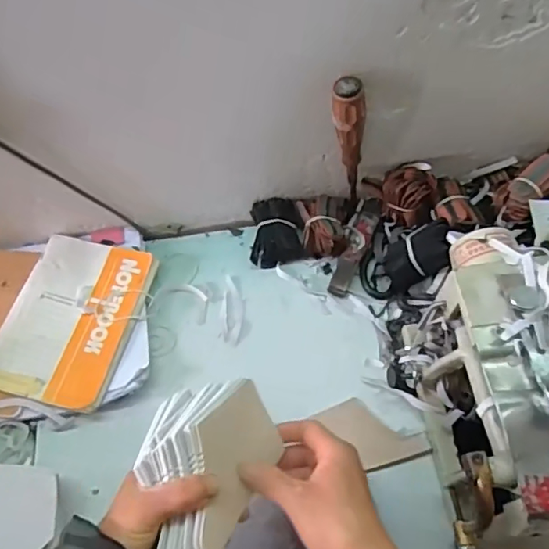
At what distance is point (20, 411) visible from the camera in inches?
22.59

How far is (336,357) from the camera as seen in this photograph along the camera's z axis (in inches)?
24.00

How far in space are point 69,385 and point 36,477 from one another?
99 millimetres

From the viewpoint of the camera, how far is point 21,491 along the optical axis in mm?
520

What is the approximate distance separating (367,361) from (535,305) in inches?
8.02

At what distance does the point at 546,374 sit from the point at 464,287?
0.322 ft

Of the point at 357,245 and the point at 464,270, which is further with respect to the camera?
the point at 357,245

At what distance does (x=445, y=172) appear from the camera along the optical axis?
0.679 meters

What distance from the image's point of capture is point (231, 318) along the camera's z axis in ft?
2.081

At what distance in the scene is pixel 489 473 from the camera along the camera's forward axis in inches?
16.26

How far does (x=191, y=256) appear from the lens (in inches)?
26.84

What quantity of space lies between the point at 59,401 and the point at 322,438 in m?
0.320

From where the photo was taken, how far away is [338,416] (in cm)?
57.2

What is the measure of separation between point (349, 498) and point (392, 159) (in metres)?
0.416

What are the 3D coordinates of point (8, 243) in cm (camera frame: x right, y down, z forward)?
(-34.8, -4.0, 69.3)

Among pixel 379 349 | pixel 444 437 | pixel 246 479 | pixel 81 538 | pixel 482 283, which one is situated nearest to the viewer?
pixel 81 538

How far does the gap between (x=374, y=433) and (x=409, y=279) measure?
0.186 metres

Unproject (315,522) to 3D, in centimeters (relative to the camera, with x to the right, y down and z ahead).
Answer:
(2.7, 16.6, 35.4)

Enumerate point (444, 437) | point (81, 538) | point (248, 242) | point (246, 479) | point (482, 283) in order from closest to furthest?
point (81, 538) → point (246, 479) → point (482, 283) → point (444, 437) → point (248, 242)

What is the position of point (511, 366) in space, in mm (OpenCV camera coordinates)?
(198, 77, 442)

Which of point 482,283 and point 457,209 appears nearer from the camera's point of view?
point 482,283

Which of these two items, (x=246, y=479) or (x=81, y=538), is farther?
(x=246, y=479)

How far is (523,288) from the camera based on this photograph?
466 mm
